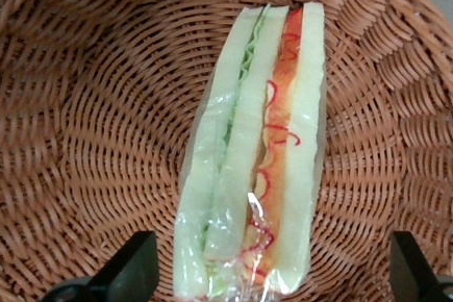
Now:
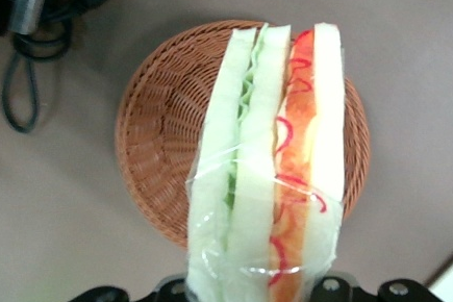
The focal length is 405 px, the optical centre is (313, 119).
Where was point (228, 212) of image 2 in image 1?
moved
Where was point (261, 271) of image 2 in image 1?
moved
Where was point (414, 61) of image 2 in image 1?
out of view
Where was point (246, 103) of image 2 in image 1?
moved
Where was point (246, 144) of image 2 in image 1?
moved
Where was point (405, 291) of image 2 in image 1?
on the gripper
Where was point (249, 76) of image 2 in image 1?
moved
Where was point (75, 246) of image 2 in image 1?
out of view
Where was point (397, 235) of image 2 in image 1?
out of view
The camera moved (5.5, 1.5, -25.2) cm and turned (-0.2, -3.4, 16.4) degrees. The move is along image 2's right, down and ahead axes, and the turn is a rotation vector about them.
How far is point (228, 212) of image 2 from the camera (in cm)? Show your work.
Same point in image 1: it moved, so can't triangulate
Estimated depth ≈ 11.7 cm
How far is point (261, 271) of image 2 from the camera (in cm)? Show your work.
Same point in image 1: it moved, so can't triangulate
Estimated depth ≈ 10.8 cm
